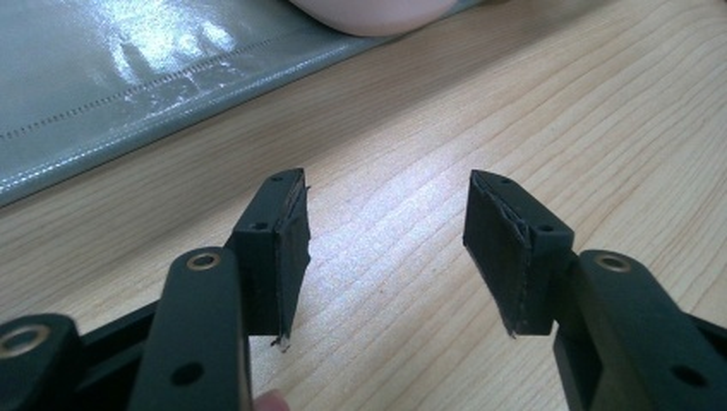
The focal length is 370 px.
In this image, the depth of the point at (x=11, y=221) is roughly 130 millimetres.
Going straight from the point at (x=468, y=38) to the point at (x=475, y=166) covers 94 millimetres.
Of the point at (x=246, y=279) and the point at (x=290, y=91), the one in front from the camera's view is the point at (x=246, y=279).
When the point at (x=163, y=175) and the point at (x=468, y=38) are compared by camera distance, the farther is the point at (x=468, y=38).
